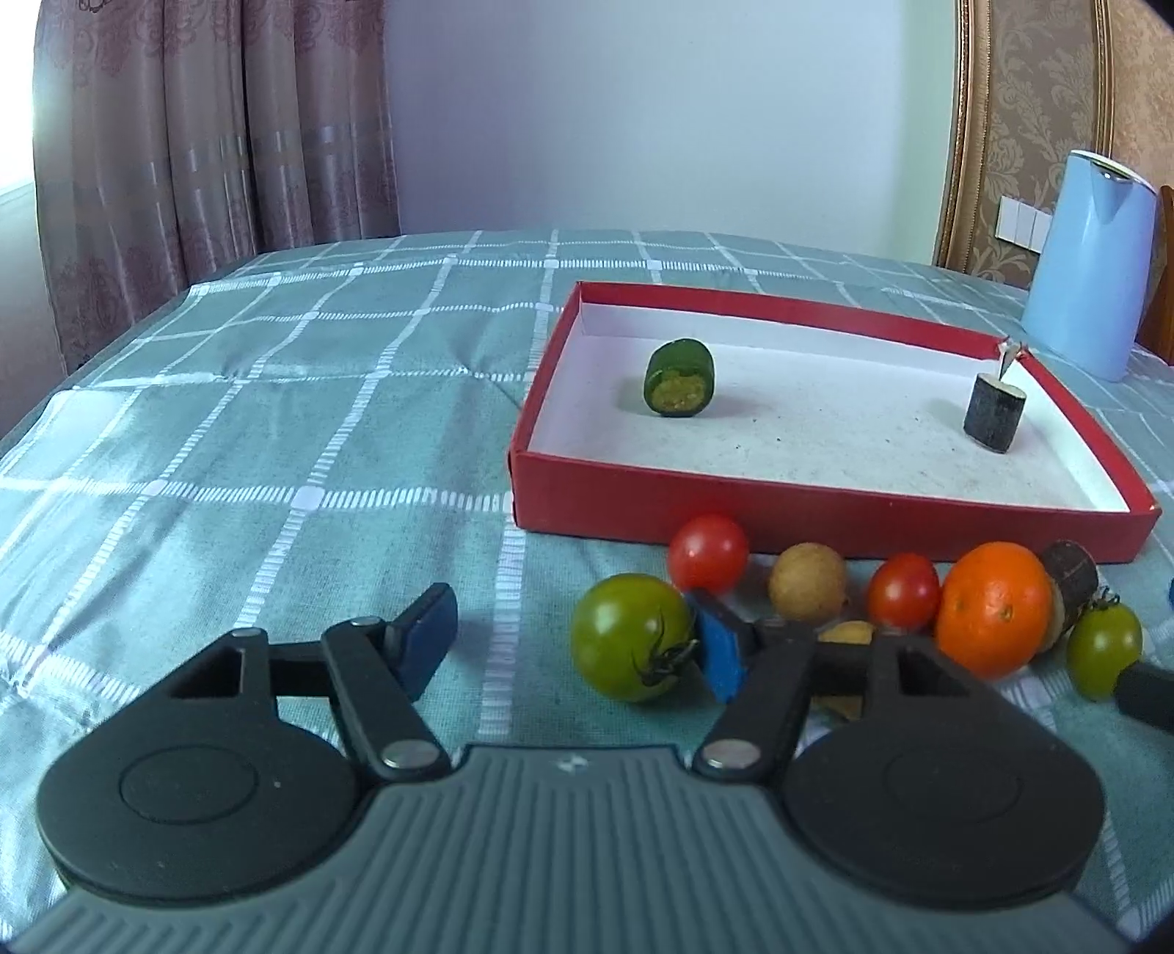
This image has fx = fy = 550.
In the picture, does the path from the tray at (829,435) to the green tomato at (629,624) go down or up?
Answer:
Down.
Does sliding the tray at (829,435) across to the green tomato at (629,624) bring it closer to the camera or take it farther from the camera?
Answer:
Closer.
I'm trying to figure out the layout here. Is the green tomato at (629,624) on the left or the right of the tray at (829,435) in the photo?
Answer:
Left.
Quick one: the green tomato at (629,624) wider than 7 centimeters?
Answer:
No.
